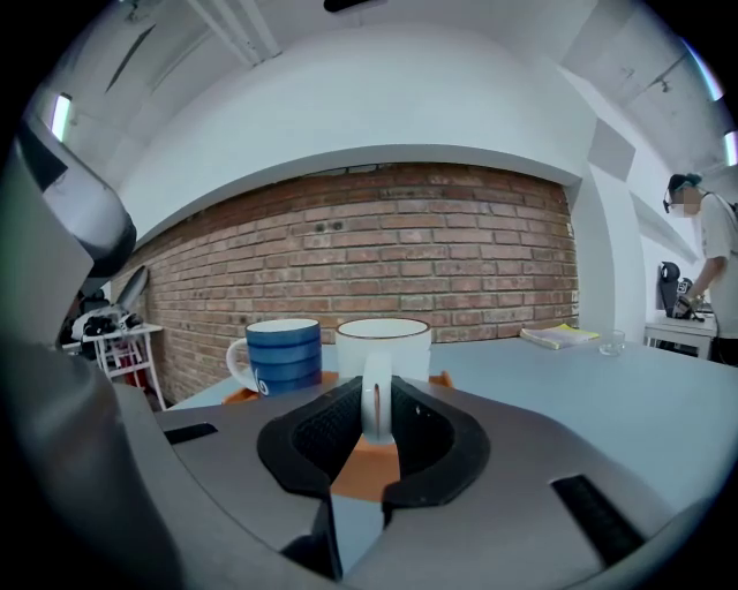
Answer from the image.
quick q: the blue striped cup farther from cam than the surface at column 388, row 423? Reply YES or NO. Don't guess: give absent if it isn't shown.
YES

What's the depth of the surface at column 531, row 360 in this frame? Measure in millimetres.
351

What depth would a depth sensor at the camera report for the surface at column 412, row 358? Measure in millimetres.
118

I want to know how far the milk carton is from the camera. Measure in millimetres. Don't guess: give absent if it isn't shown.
absent

